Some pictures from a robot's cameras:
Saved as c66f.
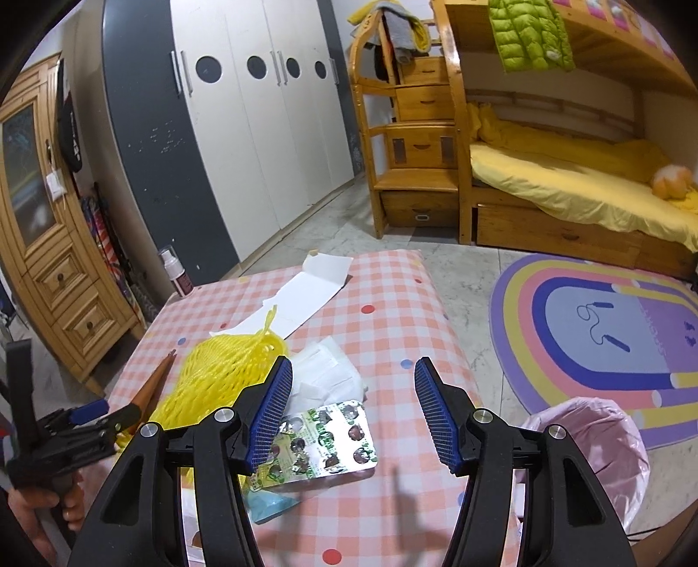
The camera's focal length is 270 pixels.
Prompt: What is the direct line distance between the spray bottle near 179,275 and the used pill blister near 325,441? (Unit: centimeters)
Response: They're about 38.4 centimeters apart.

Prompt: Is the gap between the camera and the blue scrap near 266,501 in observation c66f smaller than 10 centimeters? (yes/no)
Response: no

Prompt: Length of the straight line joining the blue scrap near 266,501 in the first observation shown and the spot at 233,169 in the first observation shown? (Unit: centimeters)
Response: They're about 138.4 centimeters apart.

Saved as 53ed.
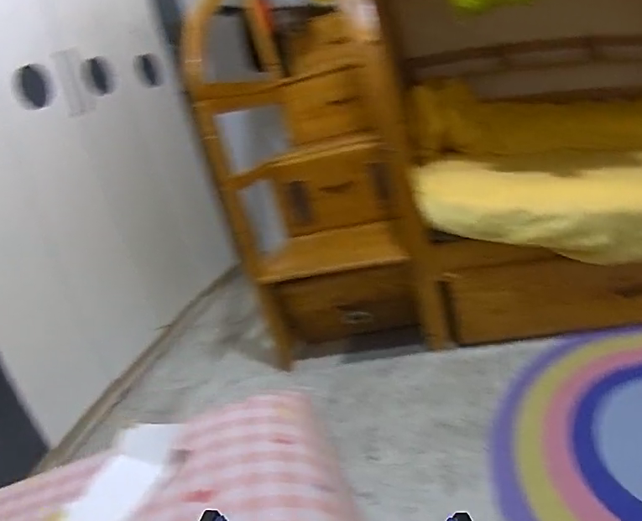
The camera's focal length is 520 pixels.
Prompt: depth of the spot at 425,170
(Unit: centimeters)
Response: Roughly 158.9 centimeters from the viewpoint.

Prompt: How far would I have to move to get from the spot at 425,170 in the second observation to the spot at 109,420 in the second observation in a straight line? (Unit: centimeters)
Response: ~126.1 centimeters

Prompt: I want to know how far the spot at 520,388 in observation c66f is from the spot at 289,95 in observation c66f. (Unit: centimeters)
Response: It's about 193.6 centimeters.

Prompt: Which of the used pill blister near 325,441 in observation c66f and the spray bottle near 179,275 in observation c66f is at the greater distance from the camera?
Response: The spray bottle sits farther back.

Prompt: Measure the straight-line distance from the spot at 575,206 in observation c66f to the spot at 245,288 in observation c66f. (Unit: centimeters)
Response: Looks like 122.3 centimeters.

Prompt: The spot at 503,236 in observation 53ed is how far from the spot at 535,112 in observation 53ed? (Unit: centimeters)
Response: Straight line: 124.1 centimeters.

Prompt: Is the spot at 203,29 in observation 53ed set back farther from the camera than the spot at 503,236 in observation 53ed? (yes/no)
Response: yes

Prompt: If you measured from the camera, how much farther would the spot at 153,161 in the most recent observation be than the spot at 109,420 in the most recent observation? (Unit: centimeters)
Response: By about 60.8 centimeters.

